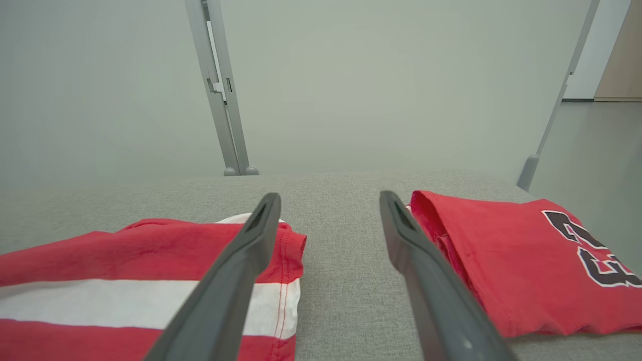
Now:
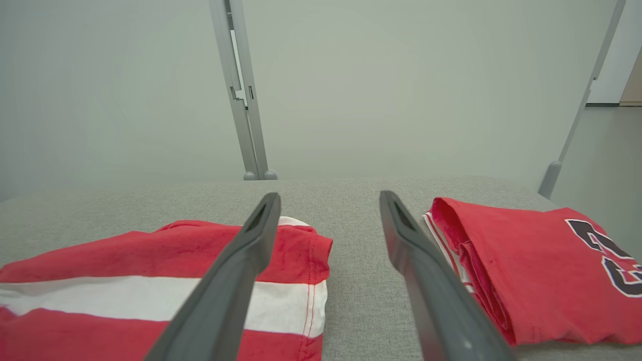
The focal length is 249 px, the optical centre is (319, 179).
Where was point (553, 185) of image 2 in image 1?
[532, 177]
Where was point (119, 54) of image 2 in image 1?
[87, 45]
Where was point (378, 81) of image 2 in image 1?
[360, 74]
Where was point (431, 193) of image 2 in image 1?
[411, 186]
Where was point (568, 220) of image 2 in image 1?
[544, 212]
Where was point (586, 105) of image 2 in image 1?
[562, 100]
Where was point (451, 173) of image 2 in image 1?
[432, 167]
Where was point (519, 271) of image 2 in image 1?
[496, 263]
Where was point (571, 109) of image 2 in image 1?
[548, 103]
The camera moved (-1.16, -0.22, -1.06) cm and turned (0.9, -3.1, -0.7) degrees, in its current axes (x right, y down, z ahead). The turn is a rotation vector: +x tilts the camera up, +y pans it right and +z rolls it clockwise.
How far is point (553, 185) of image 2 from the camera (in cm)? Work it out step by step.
In image 1: (532, 177)
Lens distortion: too large to triangulate
Depth ≈ 81.9 cm
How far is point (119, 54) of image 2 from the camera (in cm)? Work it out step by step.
In image 1: (87, 45)
Lens distortion: too large to triangulate
Depth ≈ 65.0 cm
